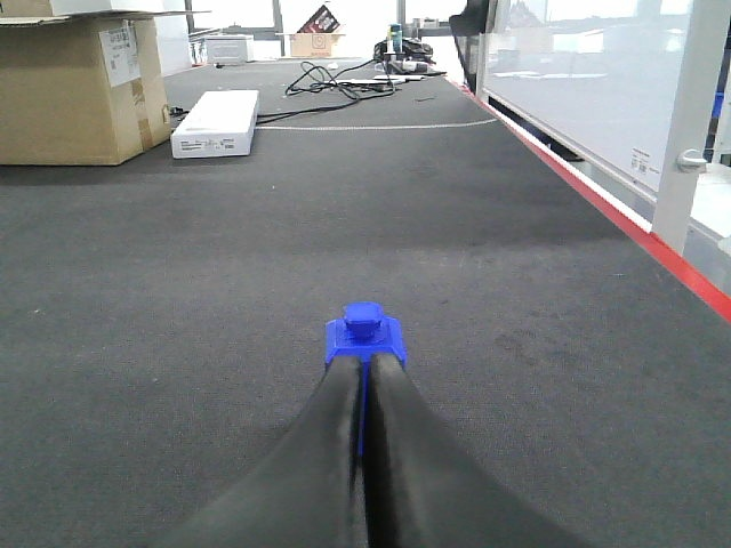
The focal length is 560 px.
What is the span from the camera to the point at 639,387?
1.330ft

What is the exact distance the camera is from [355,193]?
2.803 feet

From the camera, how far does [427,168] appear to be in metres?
0.976

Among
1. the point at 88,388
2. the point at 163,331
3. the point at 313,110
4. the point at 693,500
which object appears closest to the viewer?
the point at 693,500

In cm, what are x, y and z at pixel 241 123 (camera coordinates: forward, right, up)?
(112.9, -24.5, 26.3)

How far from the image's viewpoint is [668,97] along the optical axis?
2.187 ft

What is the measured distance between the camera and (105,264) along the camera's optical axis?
0.626 metres

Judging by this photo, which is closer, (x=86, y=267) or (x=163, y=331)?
(x=163, y=331)

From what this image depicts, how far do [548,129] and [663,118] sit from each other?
45.8 centimetres

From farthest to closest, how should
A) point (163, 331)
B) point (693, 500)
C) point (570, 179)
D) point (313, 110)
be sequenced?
point (313, 110) → point (570, 179) → point (163, 331) → point (693, 500)

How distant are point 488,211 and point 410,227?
0.120 metres

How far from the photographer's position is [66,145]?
100.6cm

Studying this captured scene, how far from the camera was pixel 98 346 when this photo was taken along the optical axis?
47.2 centimetres

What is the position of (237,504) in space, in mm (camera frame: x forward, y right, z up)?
(69, -15, -30)

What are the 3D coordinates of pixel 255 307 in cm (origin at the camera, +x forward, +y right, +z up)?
(52.7, -10.2, -4.9)

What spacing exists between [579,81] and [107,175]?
2.667 feet

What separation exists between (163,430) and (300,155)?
0.771 m

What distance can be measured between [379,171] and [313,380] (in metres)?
0.591

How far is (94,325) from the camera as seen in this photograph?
50.4 centimetres

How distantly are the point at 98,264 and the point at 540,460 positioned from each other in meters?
0.501

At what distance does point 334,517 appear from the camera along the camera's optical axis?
0.065 meters

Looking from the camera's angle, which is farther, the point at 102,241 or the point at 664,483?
the point at 102,241

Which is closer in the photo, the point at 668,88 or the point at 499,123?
the point at 668,88
